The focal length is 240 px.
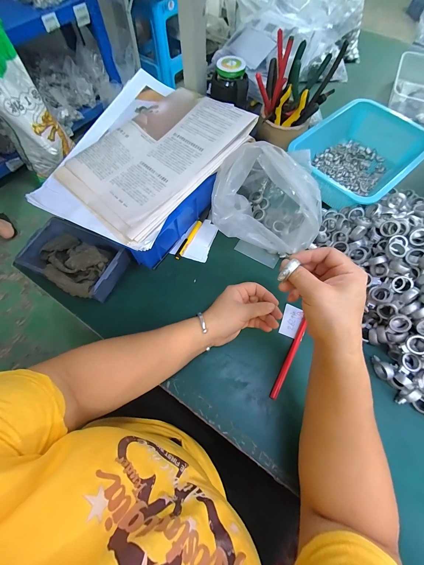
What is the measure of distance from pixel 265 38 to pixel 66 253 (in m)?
0.547

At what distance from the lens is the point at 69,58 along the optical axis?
4.442 feet

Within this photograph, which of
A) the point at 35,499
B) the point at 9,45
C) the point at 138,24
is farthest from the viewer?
the point at 138,24

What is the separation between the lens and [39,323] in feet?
3.856

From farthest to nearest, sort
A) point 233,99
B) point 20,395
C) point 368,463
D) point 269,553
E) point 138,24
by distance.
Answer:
point 138,24, point 233,99, point 269,553, point 368,463, point 20,395

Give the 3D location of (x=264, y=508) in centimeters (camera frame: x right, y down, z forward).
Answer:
(8.1, 34.4, 36.2)

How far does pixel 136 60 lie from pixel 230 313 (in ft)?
5.812

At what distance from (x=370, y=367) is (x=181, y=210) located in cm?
38.0

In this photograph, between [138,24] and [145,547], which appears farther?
[138,24]

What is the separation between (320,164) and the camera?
51.6 cm

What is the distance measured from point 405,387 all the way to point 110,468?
0.377 metres

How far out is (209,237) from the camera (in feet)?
1.468

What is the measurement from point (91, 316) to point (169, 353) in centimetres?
15.8

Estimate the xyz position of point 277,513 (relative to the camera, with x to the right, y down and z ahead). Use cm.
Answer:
(9.7, 34.2, 35.1)

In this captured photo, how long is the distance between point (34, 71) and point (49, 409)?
6.242 ft

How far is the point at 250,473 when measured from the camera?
0.395 m

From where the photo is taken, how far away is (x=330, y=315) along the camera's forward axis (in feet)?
0.745

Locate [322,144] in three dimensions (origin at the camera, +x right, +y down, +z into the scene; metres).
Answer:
(0.240, -0.301, 0.519)

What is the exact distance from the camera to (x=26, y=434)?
0.191m

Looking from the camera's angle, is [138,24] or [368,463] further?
[138,24]

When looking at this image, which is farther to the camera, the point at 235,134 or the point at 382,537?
the point at 235,134

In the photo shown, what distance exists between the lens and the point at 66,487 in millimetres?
170

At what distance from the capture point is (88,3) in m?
1.171
